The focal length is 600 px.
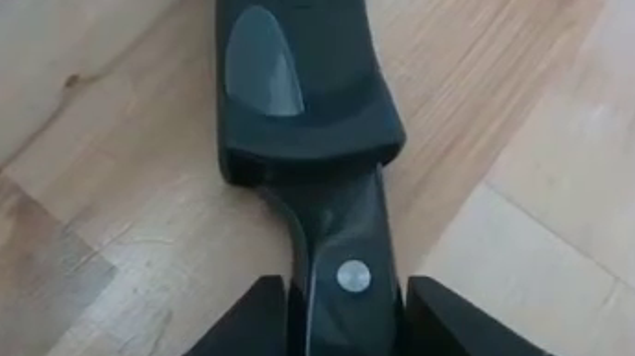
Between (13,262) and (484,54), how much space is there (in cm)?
10.2

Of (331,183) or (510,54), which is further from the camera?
(510,54)

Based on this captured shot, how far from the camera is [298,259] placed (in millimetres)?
94

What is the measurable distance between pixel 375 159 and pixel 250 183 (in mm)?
21

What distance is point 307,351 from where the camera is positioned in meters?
0.085

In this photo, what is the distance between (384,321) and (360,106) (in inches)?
1.39

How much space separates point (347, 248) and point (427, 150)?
0.036 meters

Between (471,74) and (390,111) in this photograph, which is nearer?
(390,111)

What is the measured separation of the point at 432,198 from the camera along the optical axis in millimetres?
117

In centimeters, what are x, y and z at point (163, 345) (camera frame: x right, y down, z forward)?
(-2.7, 2.9, 10.2)

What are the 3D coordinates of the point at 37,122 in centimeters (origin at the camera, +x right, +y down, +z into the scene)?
(-5.4, -1.1, 11.4)

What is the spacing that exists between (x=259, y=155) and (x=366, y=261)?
0.023 meters

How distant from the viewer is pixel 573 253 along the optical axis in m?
0.116

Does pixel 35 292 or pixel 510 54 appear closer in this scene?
pixel 35 292

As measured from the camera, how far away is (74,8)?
0.405ft

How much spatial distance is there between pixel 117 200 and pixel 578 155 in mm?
92

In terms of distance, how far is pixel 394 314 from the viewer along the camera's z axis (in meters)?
0.090

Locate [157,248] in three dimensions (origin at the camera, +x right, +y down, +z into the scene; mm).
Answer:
(-29, 13, 108)

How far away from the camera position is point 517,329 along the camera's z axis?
0.109m

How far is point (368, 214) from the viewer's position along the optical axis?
9.5cm

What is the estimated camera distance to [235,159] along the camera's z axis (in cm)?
9.6
